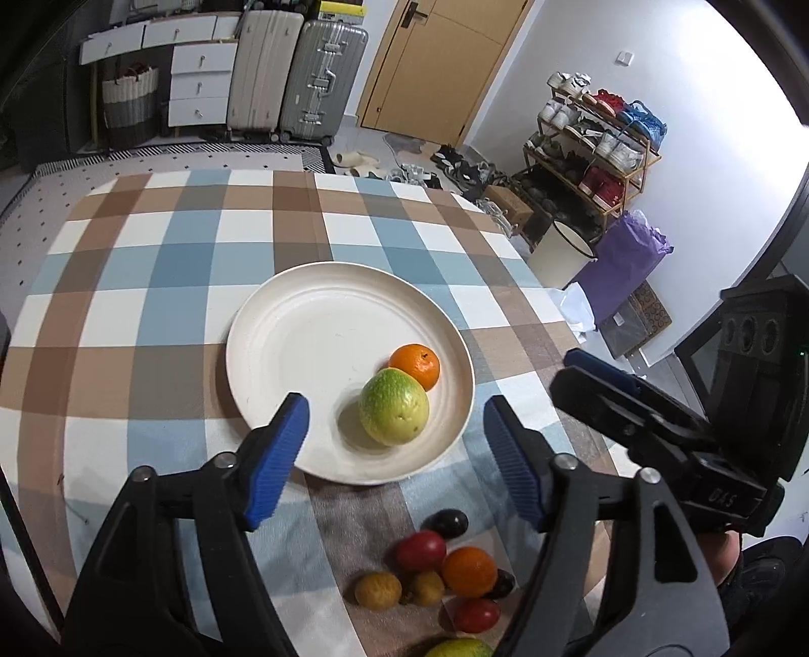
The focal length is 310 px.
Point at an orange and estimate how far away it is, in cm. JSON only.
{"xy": [415, 366], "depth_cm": 23.1}
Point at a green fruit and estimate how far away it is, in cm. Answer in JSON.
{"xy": [394, 407], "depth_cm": 19.2}
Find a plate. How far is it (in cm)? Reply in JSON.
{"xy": [283, 323], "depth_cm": 25.0}
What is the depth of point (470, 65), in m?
1.71
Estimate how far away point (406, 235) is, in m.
0.41
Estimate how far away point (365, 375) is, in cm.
25.0
